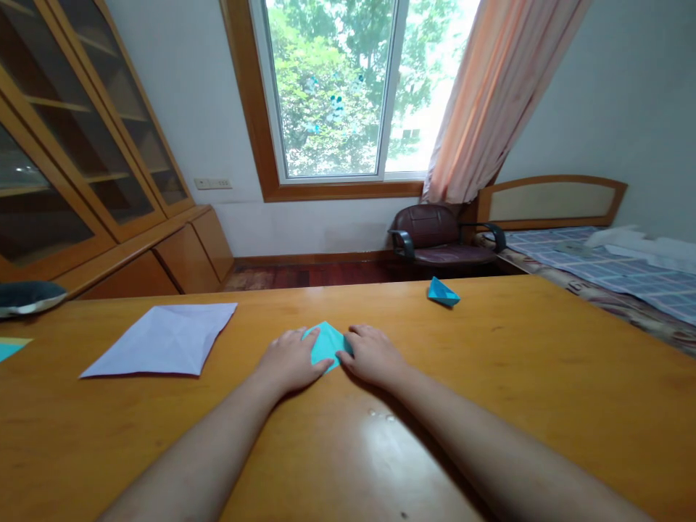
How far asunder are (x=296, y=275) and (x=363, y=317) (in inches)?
55.54

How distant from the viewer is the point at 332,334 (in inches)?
18.07

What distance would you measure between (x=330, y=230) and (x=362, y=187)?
496 mm

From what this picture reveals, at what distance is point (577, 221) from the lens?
1883 millimetres

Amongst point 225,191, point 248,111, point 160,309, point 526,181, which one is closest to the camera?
point 160,309

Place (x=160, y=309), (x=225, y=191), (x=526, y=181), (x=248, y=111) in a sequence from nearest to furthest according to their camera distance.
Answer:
(x=160, y=309), (x=248, y=111), (x=225, y=191), (x=526, y=181)

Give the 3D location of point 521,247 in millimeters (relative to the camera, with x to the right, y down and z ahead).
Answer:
(1105, -119, 1599)

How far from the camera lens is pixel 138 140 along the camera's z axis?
1.167 meters

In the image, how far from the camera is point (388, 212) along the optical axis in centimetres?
185.4

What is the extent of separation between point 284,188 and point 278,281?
36.60 inches

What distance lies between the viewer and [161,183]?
136.4 centimetres

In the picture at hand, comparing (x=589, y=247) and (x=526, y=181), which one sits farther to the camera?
(x=526, y=181)

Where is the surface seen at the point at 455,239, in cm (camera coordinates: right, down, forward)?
(79.7, -21.7, 180.3)

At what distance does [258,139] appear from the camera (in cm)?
133.7

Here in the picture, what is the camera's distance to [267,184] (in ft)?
5.043

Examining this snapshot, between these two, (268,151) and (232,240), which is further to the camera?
(232,240)

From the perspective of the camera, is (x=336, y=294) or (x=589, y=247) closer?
(x=336, y=294)

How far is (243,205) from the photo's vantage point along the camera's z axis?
64.06 inches

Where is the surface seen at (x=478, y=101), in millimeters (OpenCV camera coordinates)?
(709, -1169, 1336)

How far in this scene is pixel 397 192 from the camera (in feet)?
5.810

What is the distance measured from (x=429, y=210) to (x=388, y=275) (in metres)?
0.713

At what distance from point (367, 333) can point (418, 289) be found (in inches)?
9.99

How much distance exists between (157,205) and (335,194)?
1.125m
